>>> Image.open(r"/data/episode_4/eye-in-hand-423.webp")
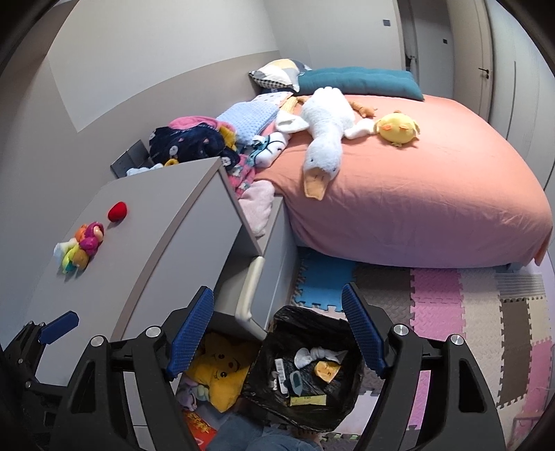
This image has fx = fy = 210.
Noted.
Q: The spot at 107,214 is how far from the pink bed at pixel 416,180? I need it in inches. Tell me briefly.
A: Approximately 37.1 inches.
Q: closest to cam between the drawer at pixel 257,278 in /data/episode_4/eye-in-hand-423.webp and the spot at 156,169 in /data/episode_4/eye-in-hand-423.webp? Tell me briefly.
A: Looks like the spot at 156,169 in /data/episode_4/eye-in-hand-423.webp.
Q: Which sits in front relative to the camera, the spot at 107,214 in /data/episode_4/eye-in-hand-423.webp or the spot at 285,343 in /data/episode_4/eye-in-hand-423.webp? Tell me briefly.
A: The spot at 107,214 in /data/episode_4/eye-in-hand-423.webp is nearer the lens.
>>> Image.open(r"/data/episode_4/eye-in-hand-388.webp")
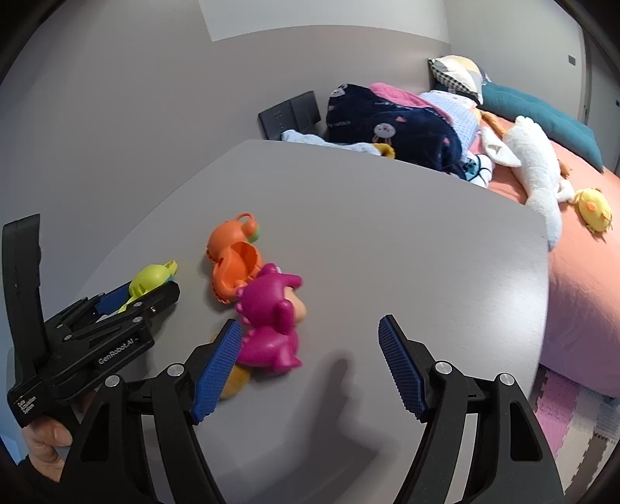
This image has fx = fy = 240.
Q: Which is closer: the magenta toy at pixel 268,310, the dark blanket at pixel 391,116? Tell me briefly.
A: The magenta toy, by the look of it.
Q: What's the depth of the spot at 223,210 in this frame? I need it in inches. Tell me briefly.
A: About 10.5 inches.
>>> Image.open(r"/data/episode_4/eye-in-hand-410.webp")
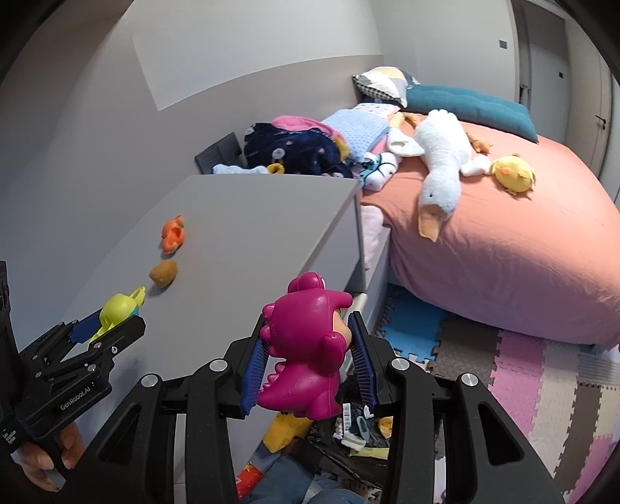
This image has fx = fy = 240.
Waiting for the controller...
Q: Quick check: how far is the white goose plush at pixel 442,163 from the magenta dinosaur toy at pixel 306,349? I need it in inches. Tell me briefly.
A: I'd say 33.9 inches.
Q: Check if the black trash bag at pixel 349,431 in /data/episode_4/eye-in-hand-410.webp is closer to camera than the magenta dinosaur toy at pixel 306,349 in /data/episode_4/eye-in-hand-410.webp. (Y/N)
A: N.
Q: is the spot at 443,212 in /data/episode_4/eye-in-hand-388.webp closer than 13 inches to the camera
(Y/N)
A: Y.
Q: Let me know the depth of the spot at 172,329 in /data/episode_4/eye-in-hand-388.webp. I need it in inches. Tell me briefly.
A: It's roughly 6.8 inches from the lens.
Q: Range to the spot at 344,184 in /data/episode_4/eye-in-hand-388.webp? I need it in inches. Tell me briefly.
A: Estimated at 9.8 inches.
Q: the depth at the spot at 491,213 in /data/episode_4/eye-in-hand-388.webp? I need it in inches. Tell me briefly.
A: That's 7.1 inches.
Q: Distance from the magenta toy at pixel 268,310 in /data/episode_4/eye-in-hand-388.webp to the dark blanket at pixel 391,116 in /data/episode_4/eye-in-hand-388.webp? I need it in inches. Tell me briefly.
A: Best guess: 17.4 inches.
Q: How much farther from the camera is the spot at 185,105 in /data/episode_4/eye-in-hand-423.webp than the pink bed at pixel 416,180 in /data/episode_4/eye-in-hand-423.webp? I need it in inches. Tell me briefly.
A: 7.8 inches farther.
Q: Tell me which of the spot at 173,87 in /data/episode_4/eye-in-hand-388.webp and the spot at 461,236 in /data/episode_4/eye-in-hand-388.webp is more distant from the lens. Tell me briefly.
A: The spot at 173,87 in /data/episode_4/eye-in-hand-388.webp is the farther one.
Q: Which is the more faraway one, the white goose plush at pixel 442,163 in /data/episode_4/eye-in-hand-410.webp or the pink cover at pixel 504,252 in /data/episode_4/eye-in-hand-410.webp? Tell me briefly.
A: My answer is the white goose plush.
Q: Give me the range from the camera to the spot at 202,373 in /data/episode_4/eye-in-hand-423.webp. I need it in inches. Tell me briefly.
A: Its depth is about 25.9 inches.
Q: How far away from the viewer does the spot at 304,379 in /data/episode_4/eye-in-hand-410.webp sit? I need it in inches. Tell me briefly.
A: 3.7 inches, roughly.
